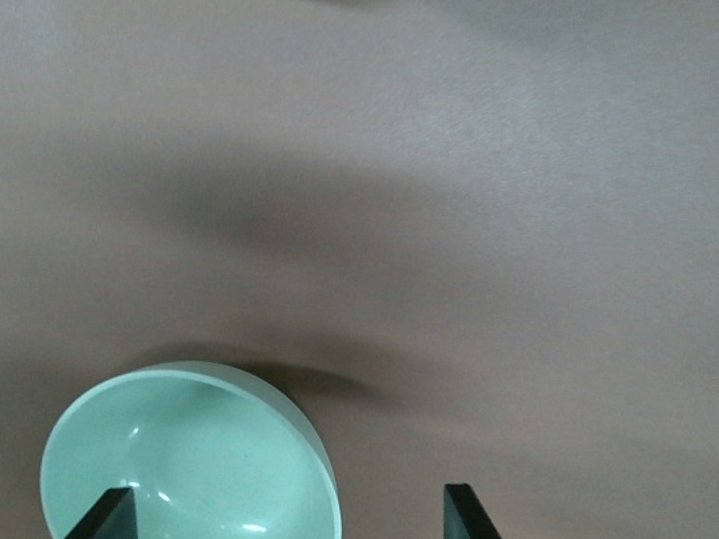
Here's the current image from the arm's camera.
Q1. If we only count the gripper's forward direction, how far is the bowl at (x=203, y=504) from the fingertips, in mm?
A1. About 108 mm

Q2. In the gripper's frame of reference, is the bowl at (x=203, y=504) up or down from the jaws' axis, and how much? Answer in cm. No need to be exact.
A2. Down 6 cm

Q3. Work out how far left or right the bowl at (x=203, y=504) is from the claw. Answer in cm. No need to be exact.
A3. Left 5 cm

